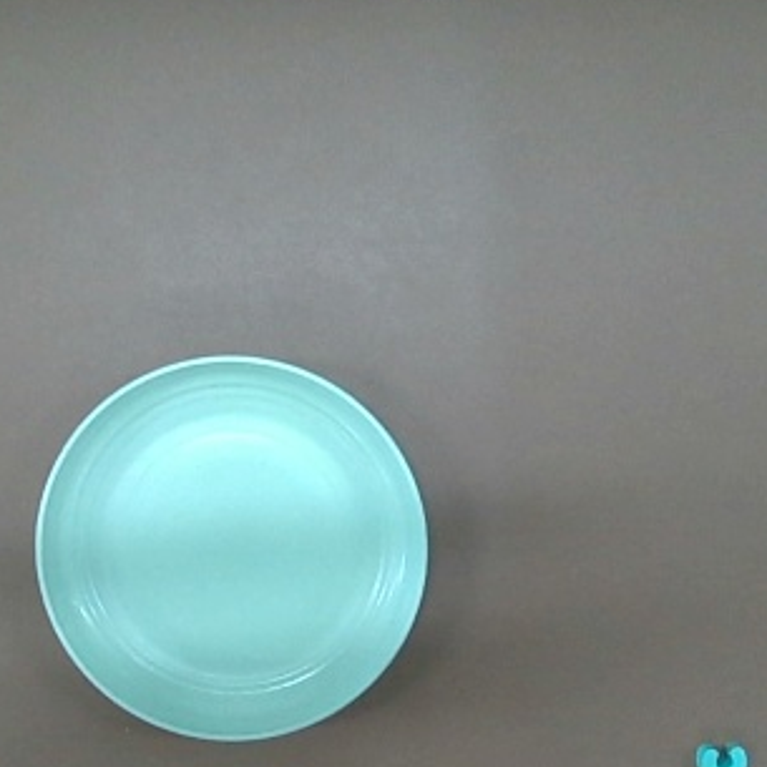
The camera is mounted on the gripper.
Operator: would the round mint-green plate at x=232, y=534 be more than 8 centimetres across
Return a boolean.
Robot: True
